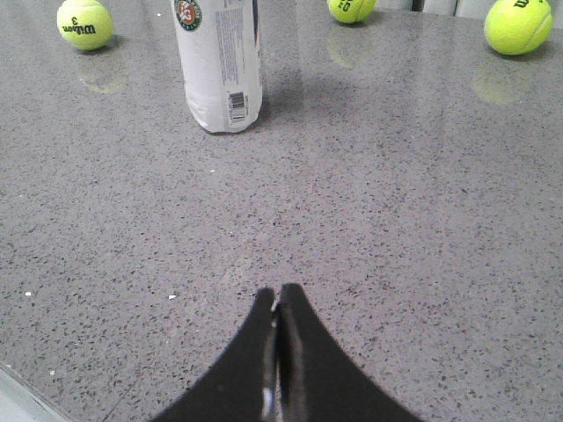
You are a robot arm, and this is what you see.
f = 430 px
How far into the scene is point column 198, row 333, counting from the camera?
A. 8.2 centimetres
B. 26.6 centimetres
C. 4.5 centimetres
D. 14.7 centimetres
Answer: B.
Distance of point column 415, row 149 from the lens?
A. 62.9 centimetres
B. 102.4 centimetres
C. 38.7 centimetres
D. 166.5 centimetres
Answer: C.
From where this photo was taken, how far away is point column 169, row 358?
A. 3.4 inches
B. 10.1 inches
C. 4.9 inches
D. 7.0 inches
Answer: B.
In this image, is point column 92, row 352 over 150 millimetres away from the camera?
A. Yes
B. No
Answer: A.
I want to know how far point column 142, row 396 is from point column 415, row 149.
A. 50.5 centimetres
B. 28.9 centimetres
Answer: B.
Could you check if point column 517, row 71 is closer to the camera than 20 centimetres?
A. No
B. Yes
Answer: A.
